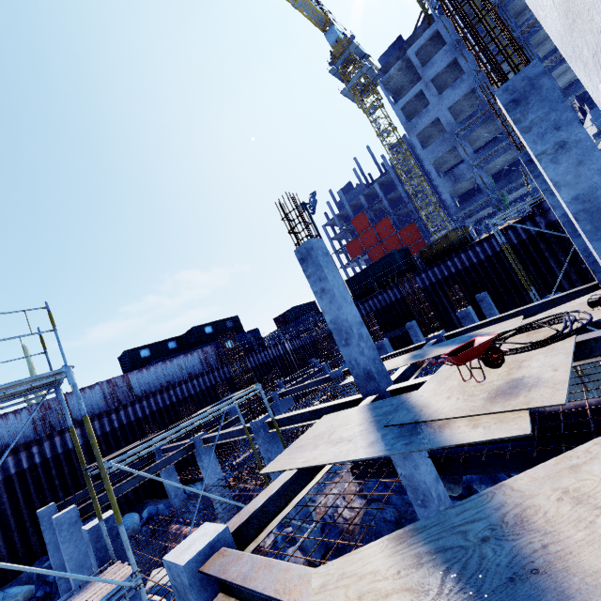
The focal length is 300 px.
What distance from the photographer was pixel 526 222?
1852cm

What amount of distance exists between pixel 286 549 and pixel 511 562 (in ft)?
36.5

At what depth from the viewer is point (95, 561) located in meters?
6.38

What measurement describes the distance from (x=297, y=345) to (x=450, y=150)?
3024 centimetres

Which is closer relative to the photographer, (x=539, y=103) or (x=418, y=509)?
(x=539, y=103)

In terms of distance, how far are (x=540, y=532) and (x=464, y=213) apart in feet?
126

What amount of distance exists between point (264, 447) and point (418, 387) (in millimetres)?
6073

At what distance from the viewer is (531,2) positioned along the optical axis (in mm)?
1229

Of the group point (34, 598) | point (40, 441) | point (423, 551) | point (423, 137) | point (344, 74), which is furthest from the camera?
point (344, 74)

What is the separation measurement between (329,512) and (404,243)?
57.2 metres

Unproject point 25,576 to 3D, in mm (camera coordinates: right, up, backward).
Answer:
(-12683, -12726, -13875)

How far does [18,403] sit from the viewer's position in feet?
20.6

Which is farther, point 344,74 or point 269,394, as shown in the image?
point 344,74

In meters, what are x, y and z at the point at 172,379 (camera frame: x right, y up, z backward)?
(-10.93, -6.77, -25.62)

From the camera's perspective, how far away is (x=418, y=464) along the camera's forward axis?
679cm

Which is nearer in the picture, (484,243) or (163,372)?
(484,243)

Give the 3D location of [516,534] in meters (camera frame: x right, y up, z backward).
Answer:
(1.44, -1.55, -1.99)

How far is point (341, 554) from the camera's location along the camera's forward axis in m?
9.51

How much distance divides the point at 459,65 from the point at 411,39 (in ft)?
28.0

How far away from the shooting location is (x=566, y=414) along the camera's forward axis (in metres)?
6.87

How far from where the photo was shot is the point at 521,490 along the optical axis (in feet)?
7.66

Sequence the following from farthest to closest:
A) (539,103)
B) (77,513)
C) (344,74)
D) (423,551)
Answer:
(344,74) > (77,513) > (539,103) > (423,551)

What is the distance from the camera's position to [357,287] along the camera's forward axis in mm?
28672
